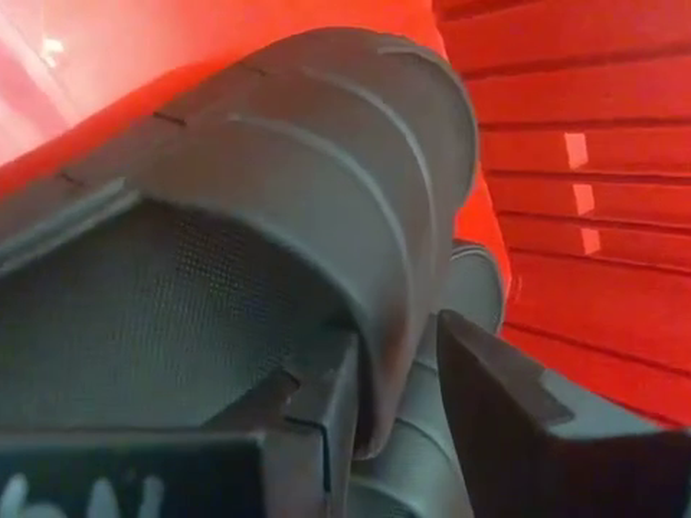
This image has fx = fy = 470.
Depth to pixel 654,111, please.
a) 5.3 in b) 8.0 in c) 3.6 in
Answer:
b
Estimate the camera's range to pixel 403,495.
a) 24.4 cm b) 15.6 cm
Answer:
b
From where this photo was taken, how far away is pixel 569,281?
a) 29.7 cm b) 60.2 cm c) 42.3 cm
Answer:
a
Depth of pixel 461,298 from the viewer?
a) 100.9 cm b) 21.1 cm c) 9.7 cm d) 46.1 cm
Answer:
b
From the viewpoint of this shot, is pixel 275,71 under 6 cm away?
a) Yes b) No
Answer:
b
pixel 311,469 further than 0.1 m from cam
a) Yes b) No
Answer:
b
